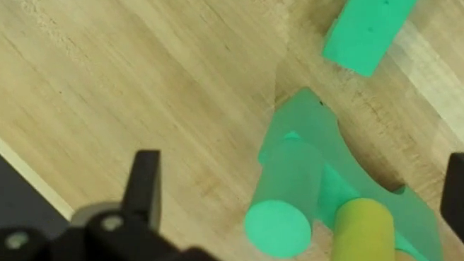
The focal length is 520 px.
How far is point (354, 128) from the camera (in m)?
0.414
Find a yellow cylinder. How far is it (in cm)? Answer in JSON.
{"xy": [363, 241], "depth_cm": 31.8}
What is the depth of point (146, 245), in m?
0.105
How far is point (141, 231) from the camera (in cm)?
11.1
